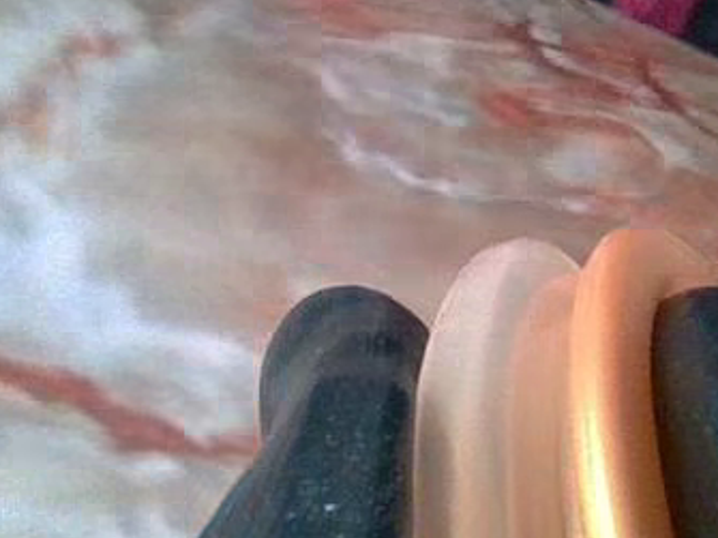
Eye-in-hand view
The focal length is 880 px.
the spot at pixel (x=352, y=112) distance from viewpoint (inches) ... 16.1
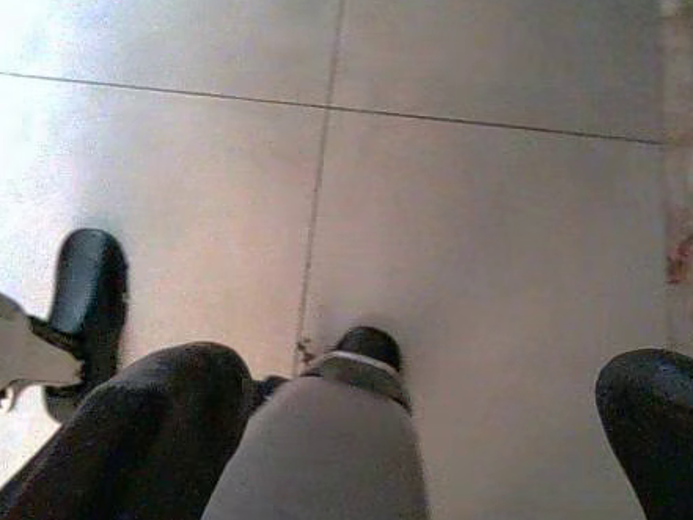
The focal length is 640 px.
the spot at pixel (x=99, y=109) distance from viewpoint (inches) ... 25.2
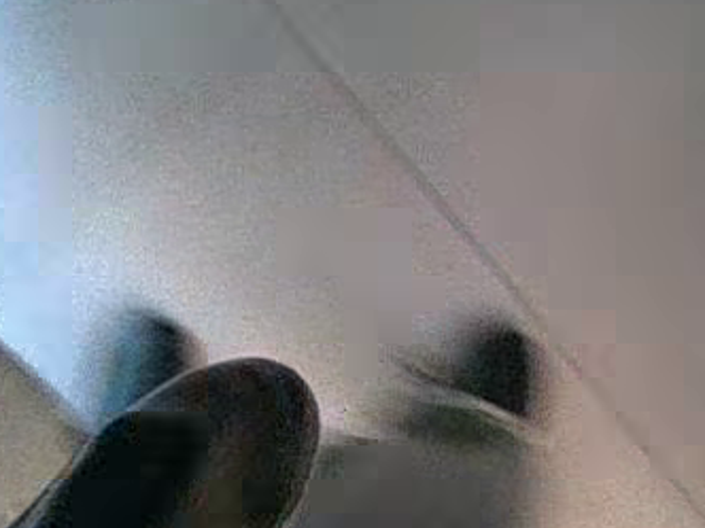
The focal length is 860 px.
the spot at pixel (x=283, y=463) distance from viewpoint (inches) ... 3.9
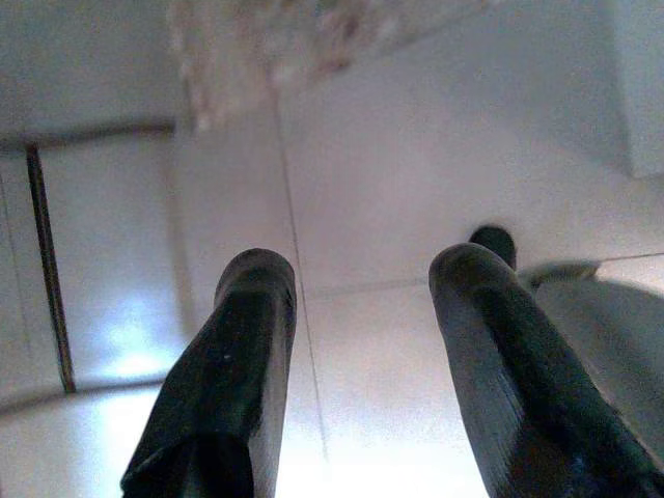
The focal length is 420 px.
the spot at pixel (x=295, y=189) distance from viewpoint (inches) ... 25.7
